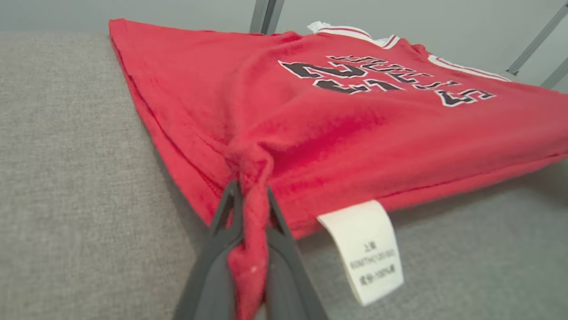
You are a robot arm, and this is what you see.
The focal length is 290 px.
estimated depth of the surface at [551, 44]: 103.3 cm.
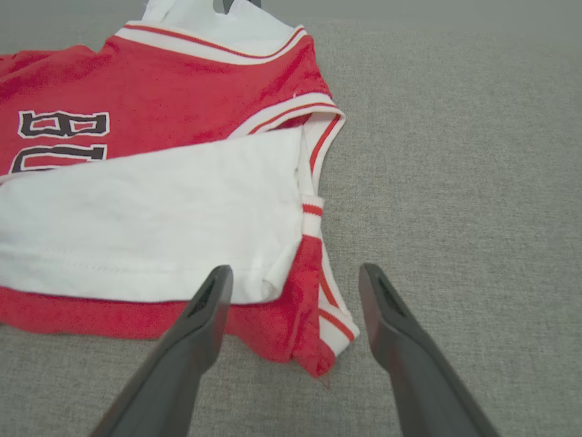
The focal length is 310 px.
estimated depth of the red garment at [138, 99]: 20.2 cm.
